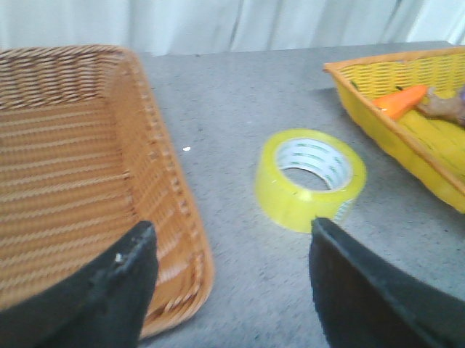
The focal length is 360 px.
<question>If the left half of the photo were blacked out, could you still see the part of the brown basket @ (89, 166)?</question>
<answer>no</answer>
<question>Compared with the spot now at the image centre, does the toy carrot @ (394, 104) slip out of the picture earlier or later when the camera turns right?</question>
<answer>later</answer>
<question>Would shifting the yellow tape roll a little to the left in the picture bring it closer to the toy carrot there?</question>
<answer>no</answer>
